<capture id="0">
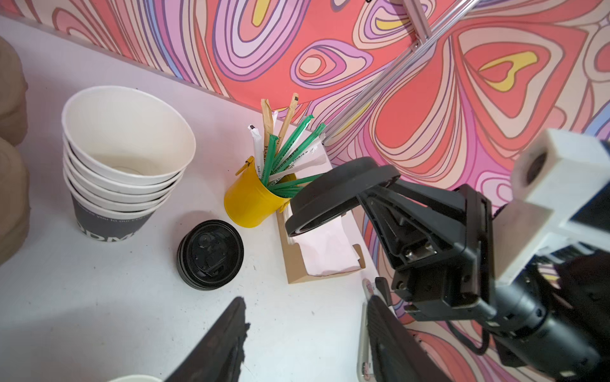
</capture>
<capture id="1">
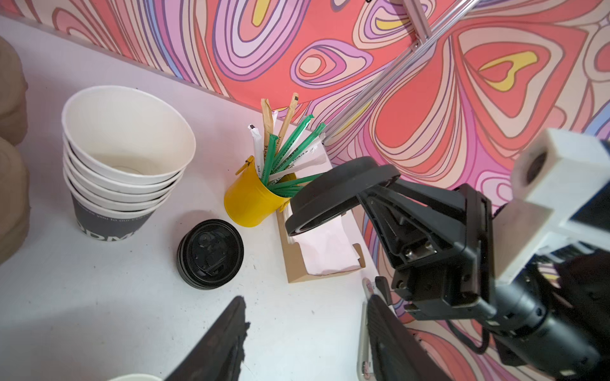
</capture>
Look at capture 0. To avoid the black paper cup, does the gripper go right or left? right
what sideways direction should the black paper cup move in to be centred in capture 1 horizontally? right
